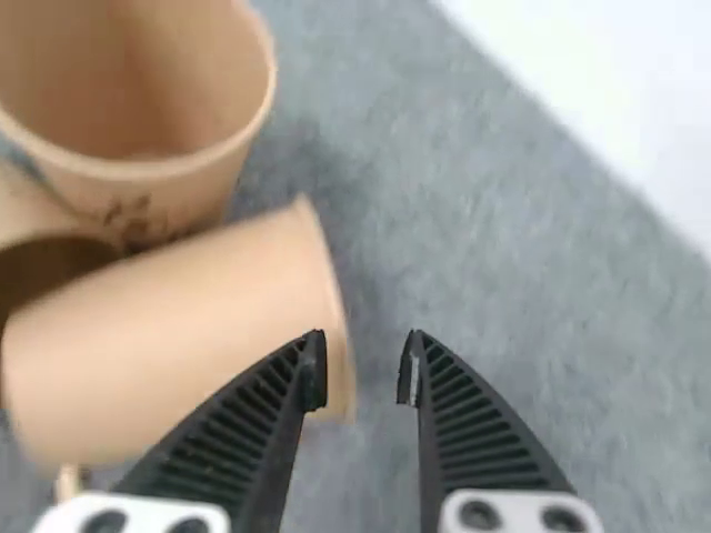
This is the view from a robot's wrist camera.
For this image, is the camera closer to the surface at column 342, row 449 or not, when compared with the surface at column 519, row 438? (Y/N)
N

If I drew a straight line from the surface at column 519, row 438 to the surface at column 312, row 454, how long would it be?
116 mm

In this picture, how far from the camera is the surface at column 222, row 365?
148 mm

Estimate how far from the lens the surface at column 312, row 454 is.
190 mm

If I'm looking through this camera, how far away is the surface at column 686, row 414?
241 mm

the depth at the surface at column 540, row 500?
76 mm

For the log: distance between the surface at column 342, row 449 and the surface at column 222, row 365?
69 mm

